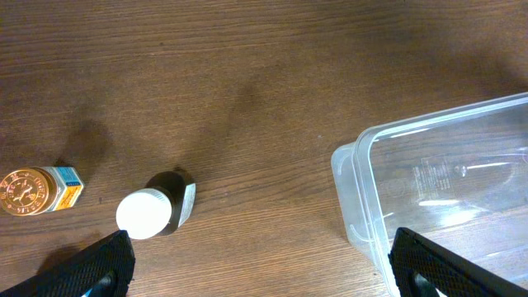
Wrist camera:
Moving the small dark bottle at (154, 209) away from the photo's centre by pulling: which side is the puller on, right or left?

left

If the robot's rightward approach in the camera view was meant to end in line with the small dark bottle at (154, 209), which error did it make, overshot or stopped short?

overshot

